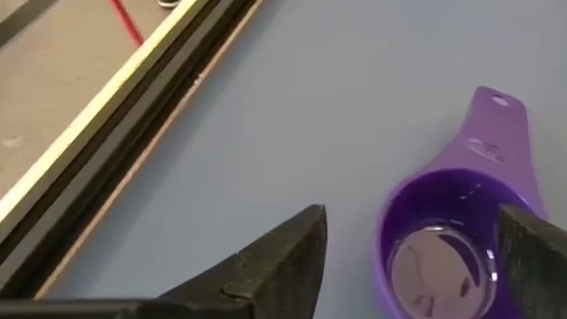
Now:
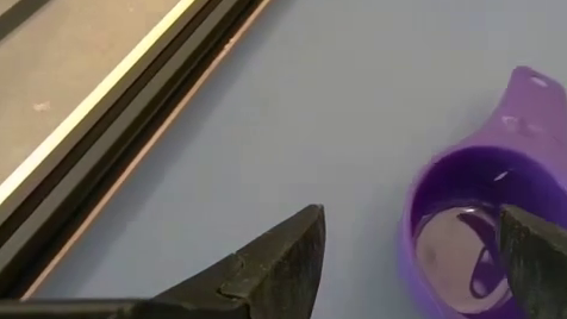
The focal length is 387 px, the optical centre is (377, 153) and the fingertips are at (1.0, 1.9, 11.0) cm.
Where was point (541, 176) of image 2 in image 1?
[506, 195]
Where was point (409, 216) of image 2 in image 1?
[379, 241]
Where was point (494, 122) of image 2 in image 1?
[459, 143]
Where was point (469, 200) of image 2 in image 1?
[438, 221]
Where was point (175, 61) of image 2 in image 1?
[159, 82]
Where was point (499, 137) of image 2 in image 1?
[464, 159]
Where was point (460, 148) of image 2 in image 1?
[428, 171]
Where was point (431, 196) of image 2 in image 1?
[400, 222]
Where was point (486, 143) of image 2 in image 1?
[452, 166]
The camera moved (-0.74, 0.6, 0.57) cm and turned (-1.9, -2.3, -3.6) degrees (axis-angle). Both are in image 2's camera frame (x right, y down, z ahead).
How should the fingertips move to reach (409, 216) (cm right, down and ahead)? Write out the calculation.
Same point in image 1: (379, 241)
Lens distortion: small
Without the rotation = (379, 241) rotated by (1.9, 2.3, 3.6) degrees = (389, 228)
Parallax in x = 389 − 409 = -20 px
Pixels from centre = 389 − 377 = 12 px
Depth = (focal length × move right − pixels from centre × move ahead) ÷ parallax = (387 × (-0.74) − 12 × 0.57) ÷ (-20) = (-286.38 − 6.84) ÷ (-20) = -293.22 ÷ (-20) = 14.7 cm
Right of the camera = (x − centre x) × depth ÷ focal length = (409 − 377) × 14.7 ÷ 387 = 1.2 cm
Down from the camera = (y − centre y) × depth ÷ focal length = (216 − 153) × 14.7 ÷ 387 = 2.4 cm
Offset = (right, down, depth) − fingertips = (1.2, 2.4, 14.7) − (1.0, 1.9, 11.0) = (0.2, 0.5, 3.7) cm
Between the fingers? no
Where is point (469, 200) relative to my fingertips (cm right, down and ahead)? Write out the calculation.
Same point in image 1: (438, 221)
Lens distortion: small
Without the rotation = (438, 221) rotated by (1.9, 2.3, 3.6) degrees = (450, 212)
Parallax in x = 450 − 469 = -19 px
Pixels from centre = 450 − 377 = 73 px
Depth = (focal length × move right − pixels from centre × move ahead) ÷ parallax = (387 × (-0.74) − 73 × 0.57) ÷ (-19) = (-286.38 − 41.61) ÷ (-19) = -327.99 ÷ (-19) = 17.3 cm
Right of the camera = (x − centre x) × depth ÷ focal length = (469 − 377) × 17.3 ÷ 387 = 4.1 cm
Down from the camera = (y − centre y) × depth ÷ focal length = (200 − 153) × 17.3 ÷ 387 = 2.1 cm
Offset = (right, down, depth) − fingertips = (4.1, 2.1, 17.3) − (1.0, 1.9, 11.0) = (3.1, 0.2, 6.3) cm
Between the fingers? no
